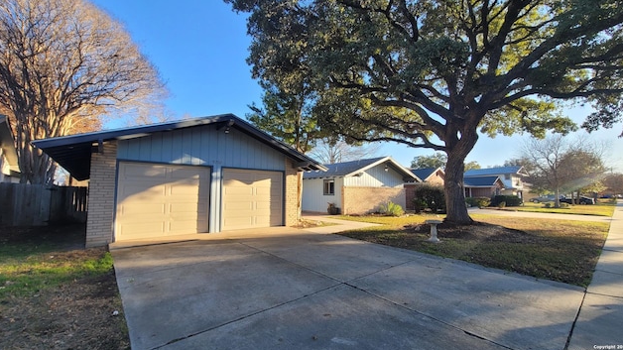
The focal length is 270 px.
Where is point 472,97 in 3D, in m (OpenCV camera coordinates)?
(5.68, -2.73, 9.68)

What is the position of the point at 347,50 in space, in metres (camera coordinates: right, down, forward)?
(1.12, -3.86, 8.49)

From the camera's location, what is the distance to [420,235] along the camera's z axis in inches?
361

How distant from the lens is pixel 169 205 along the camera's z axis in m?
8.49

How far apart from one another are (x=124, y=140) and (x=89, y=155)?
6.91 feet

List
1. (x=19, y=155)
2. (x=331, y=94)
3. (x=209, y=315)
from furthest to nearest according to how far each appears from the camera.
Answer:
(x=19, y=155), (x=331, y=94), (x=209, y=315)

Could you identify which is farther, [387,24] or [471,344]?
[387,24]

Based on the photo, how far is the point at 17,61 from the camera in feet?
41.3

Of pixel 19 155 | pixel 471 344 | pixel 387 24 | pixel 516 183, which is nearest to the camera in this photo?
pixel 471 344

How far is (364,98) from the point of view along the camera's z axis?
38.0 ft

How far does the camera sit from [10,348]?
2.61 meters

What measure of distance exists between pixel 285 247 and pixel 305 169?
17.3 feet

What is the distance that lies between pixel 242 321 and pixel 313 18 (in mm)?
9494

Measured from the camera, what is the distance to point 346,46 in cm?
861

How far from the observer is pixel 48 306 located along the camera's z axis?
3555mm

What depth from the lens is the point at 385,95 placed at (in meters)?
11.3

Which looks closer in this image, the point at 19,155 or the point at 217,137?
the point at 217,137

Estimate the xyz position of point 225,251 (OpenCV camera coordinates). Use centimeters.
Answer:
(-209, 186, 670)

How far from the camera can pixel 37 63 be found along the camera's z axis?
12.8 m

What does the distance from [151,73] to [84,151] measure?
31.5 ft

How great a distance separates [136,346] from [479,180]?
43.8 meters

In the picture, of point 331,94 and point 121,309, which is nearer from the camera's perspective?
point 121,309

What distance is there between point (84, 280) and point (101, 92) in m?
14.1
